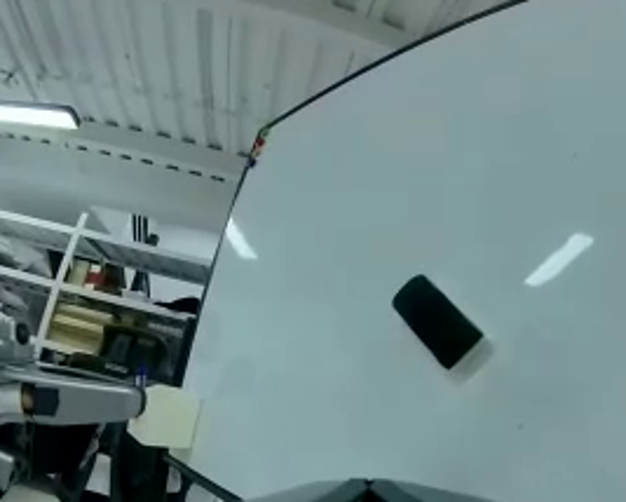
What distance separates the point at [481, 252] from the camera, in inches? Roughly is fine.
about 15in
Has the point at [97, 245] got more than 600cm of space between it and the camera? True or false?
false
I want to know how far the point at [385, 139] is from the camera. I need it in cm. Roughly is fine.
about 62cm
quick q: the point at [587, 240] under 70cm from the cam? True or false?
true
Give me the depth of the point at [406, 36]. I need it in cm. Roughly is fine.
about 187cm
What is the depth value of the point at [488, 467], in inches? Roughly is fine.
about 11in
